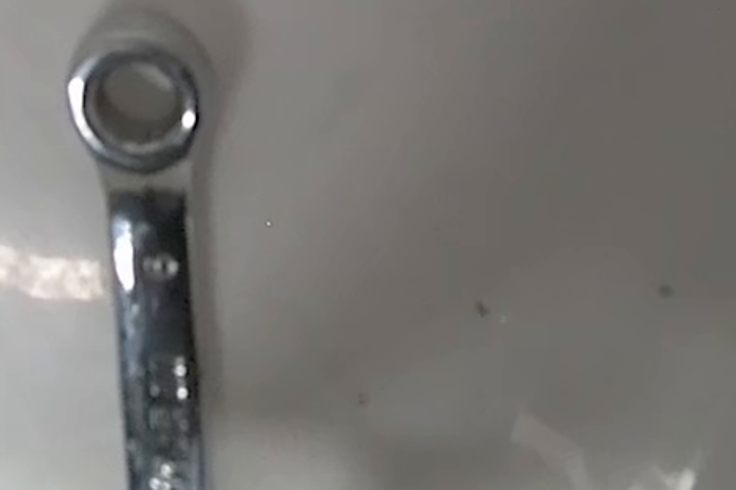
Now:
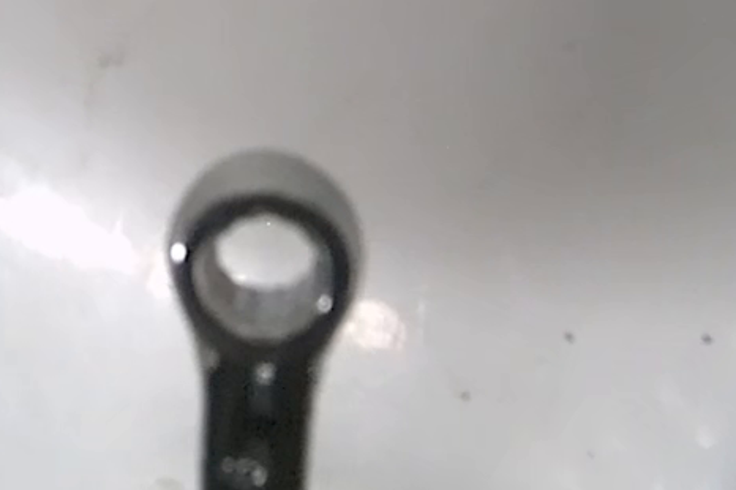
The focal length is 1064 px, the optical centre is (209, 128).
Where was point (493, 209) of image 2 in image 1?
[355, 148]
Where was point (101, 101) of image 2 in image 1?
out of view
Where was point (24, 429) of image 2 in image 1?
out of view
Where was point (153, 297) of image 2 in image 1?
out of view
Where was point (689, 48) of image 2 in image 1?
out of view
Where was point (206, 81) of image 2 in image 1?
out of view
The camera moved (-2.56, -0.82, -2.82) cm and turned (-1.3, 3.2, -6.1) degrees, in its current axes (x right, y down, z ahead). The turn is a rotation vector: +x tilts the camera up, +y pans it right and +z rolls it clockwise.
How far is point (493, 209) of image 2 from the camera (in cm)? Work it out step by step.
Same point in image 1: (355, 148)
Lens distortion: small
Without the rotation = (355, 148) rotated by (1.3, -3.2, 6.1) degrees = (293, 136)
Parallax in x = 293 - 493 = -200 px
Pixels from centre = 293 - 209 = 84 px
Depth = (focal length · move right - pixels from centre · move ahead) / parallax = (1064 · (-2.56) - 84 · (-2.82)) / (-200) = (-2723.84 - (-236.88)) / (-200) = -2486.96 / (-200) = 12.4 cm
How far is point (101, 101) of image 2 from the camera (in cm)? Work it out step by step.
Same point in image 1: out of view, so can't triangulate
Estimated depth ≈ 12.3 cm
